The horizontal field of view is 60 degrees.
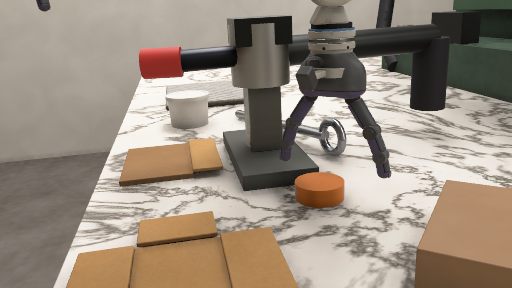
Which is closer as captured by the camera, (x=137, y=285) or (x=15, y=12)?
(x=137, y=285)

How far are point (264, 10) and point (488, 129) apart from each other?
120.10 inches

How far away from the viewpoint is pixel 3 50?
11.293ft

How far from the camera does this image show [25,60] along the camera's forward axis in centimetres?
349.1

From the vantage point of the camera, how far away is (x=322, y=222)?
1.838ft

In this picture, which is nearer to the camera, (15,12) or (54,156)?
(15,12)

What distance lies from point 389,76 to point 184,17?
2422 mm

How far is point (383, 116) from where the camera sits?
41.51 inches

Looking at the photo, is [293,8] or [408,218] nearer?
[408,218]

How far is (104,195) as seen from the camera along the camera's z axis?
0.682 meters

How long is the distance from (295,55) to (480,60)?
0.725m

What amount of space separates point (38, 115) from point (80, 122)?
1.076 ft

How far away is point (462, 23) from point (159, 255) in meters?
1.147

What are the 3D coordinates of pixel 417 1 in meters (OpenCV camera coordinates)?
(1.445, -1.275, 3.951)

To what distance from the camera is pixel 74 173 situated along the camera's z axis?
3.333 meters

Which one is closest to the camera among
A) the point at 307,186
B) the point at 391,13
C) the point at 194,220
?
the point at 194,220

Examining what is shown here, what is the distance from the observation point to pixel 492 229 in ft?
1.387

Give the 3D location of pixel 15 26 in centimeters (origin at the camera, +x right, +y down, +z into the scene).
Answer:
(-185.7, -90.7, 341.0)

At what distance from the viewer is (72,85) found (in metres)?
3.609

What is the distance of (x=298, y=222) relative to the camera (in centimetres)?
56.4

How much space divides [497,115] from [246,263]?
0.811 m

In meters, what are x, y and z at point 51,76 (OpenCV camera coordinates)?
(-1.649, -0.544, 3.560)

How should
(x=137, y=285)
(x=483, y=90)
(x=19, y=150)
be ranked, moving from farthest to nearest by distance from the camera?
(x=19, y=150) → (x=483, y=90) → (x=137, y=285)
